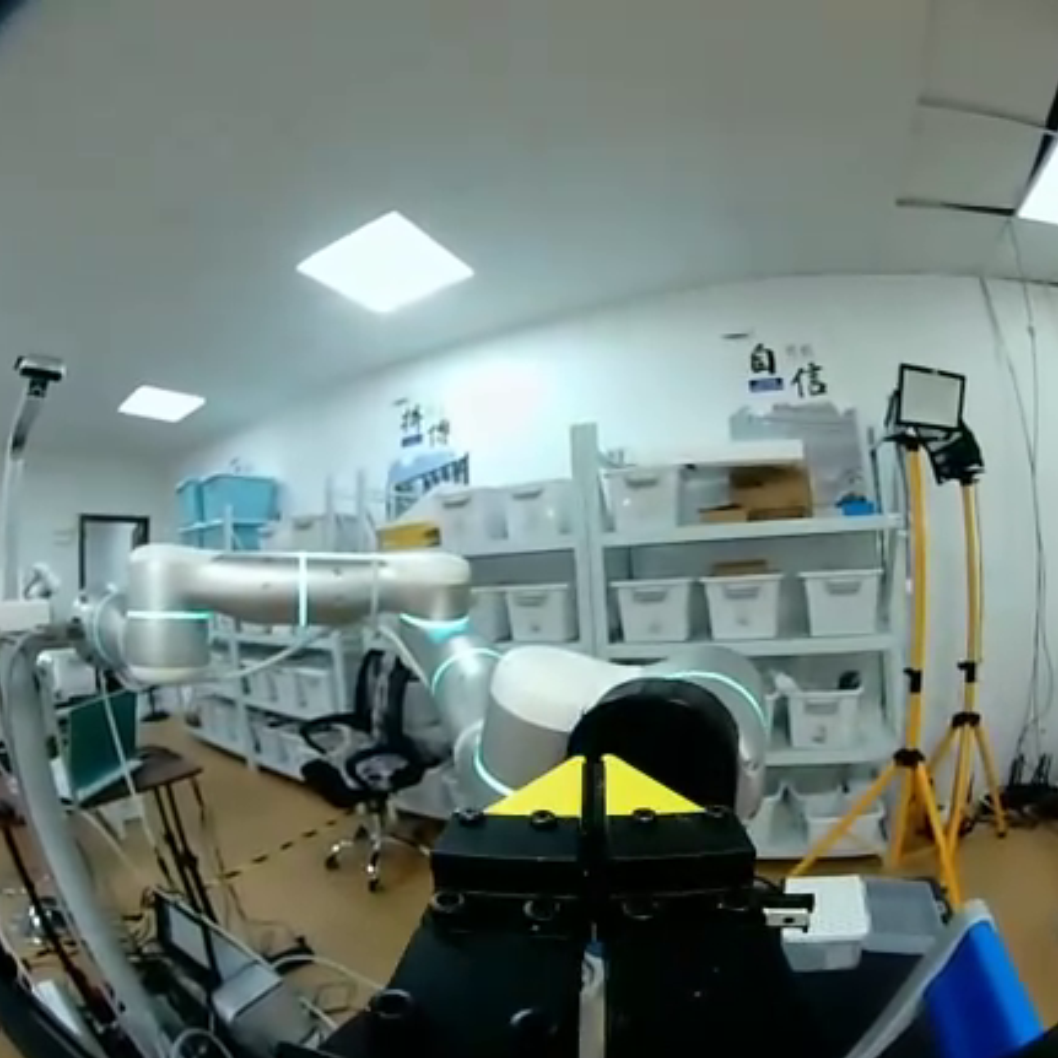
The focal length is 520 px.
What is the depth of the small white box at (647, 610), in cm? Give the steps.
Physical span ≈ 26.0 cm
Opposite edges: (619, 610), (691, 610)
Span in the image = 691 − 619 = 72 px
Depth = focal length × physical span / span in the image = 520 × 26.0 / 72 = 187.8 cm
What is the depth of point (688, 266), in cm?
212.3
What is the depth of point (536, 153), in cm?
133.4
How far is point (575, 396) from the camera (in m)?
2.51
